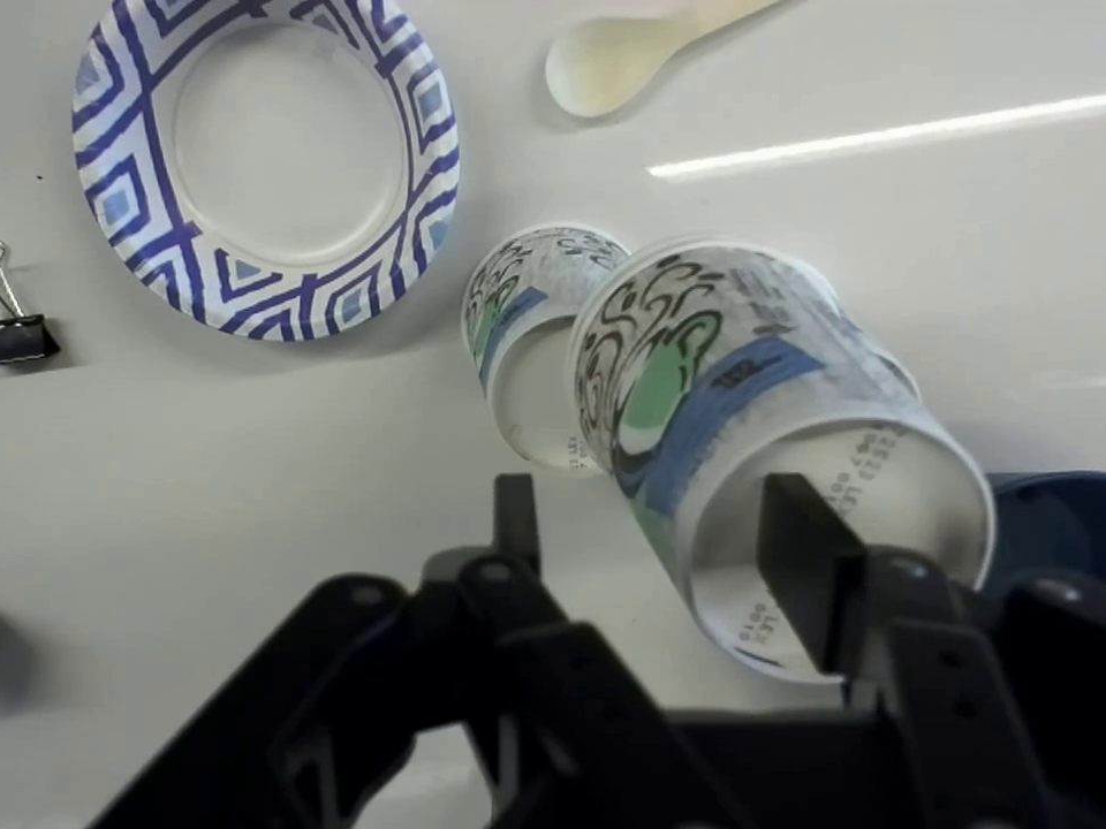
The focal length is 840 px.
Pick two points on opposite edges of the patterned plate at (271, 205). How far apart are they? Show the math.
Real span ≈ 14.9 cm
Opposite edges: (80, 170), (459, 170)
Span in pixels = 459 − 80 = 379 px
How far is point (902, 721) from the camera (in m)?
0.087
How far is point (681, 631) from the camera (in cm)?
45.4
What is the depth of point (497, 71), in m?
0.355
